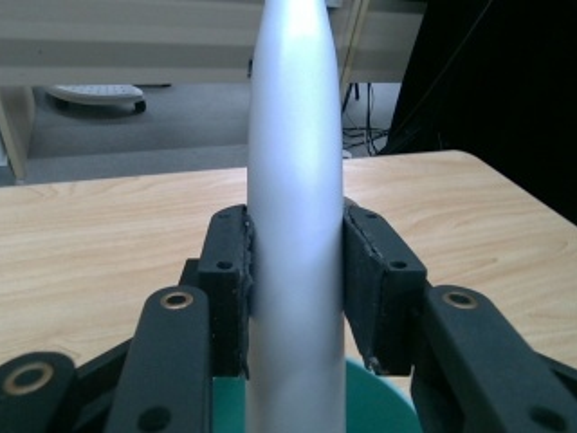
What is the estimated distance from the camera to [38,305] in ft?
0.783

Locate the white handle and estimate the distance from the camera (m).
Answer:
[294, 224], 0.091 m

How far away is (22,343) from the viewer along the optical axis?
21.7 centimetres

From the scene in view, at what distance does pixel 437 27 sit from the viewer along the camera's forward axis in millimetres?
1132

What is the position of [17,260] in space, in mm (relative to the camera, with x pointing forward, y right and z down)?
(263, -196, 32)

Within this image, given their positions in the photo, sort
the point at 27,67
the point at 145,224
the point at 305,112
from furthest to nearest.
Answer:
the point at 27,67, the point at 145,224, the point at 305,112

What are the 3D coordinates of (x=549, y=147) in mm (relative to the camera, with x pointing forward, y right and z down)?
(1009, 630, -169)

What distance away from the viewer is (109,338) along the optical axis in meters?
0.231

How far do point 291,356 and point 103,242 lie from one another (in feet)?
0.819

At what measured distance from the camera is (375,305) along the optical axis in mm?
78

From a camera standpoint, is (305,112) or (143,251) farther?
(143,251)

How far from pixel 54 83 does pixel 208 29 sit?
493 mm

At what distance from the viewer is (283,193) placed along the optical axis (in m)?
0.091

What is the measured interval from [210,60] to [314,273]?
4.265 feet

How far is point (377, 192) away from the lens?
0.420m

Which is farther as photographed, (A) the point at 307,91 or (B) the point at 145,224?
(B) the point at 145,224

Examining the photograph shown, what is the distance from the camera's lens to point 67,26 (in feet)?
3.361

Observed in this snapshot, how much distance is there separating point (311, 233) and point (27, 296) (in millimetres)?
238
